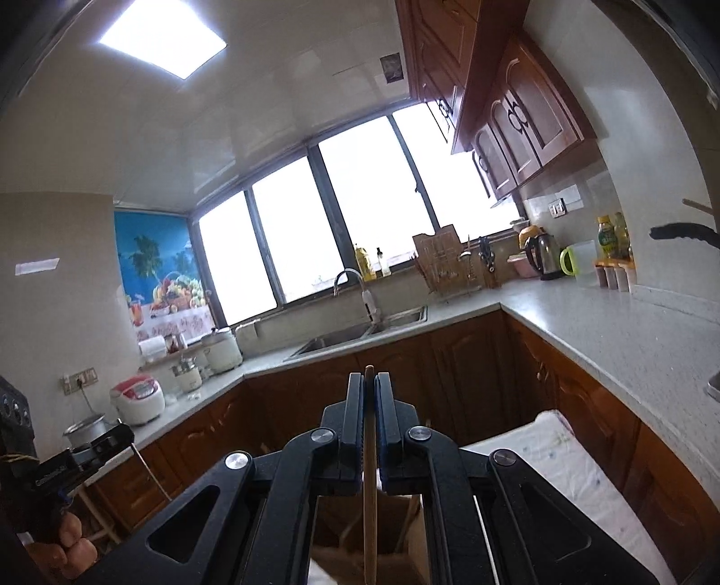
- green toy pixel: Not in view
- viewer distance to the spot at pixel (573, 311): 61 centimetres
